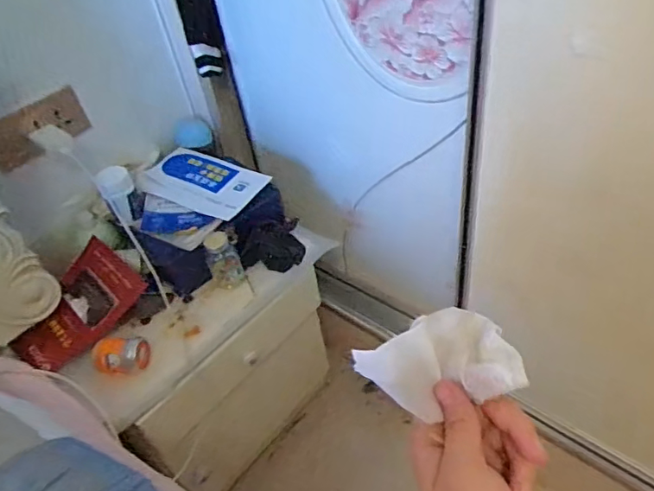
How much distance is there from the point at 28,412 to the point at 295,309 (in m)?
0.487

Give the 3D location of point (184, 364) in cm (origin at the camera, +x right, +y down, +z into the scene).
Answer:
(-22.0, 18.4, 83.9)

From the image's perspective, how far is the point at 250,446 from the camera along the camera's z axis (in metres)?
1.036

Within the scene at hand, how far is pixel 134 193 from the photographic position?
0.886 meters

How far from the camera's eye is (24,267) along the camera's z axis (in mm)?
775

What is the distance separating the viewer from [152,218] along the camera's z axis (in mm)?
850

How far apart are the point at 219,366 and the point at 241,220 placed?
0.790 feet

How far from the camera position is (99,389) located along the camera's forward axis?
74.3 cm

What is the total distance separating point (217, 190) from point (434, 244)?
24.33 inches

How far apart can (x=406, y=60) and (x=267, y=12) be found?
39.0 cm

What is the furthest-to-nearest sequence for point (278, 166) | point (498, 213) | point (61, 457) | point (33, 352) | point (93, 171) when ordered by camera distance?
point (278, 166) → point (93, 171) → point (33, 352) → point (498, 213) → point (61, 457)

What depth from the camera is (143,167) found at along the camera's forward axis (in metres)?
0.993

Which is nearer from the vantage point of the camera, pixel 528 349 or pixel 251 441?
pixel 528 349

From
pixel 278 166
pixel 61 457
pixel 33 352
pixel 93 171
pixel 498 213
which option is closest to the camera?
pixel 61 457

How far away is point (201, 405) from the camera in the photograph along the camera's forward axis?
0.882 metres

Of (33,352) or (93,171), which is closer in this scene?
(33,352)

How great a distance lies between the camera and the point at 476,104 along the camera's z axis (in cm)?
62.3

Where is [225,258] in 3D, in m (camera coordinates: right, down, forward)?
(-0.167, 0.021, 0.898)

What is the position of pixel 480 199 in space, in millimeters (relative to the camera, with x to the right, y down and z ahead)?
(209, -63, 718)

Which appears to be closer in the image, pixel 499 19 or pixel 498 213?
pixel 499 19

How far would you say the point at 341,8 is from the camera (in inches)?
30.48

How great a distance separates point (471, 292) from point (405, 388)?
564 mm

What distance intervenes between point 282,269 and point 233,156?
298mm
